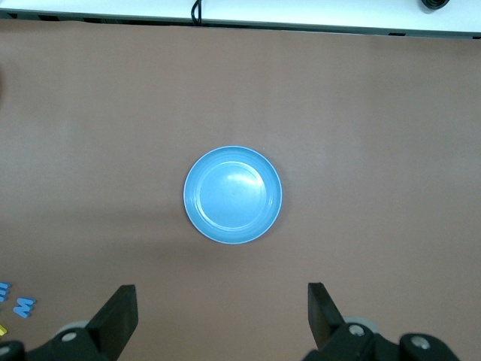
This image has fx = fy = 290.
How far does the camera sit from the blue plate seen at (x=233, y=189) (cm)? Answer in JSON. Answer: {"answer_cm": 60.3}
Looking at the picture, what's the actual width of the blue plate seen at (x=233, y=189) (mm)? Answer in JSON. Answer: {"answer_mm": 197}
